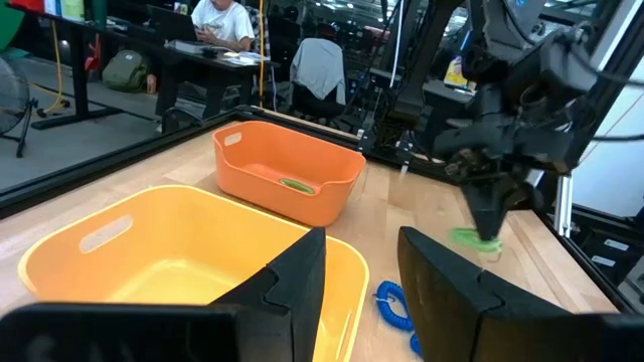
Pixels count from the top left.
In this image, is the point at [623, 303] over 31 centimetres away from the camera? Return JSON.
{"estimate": true}
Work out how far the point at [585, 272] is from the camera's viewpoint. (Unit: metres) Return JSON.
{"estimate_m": 0.516}
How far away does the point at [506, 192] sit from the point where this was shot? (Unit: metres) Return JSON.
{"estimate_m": 0.383}
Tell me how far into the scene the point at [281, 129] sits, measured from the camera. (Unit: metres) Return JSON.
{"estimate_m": 0.558}
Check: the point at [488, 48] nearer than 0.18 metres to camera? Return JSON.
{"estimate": false}
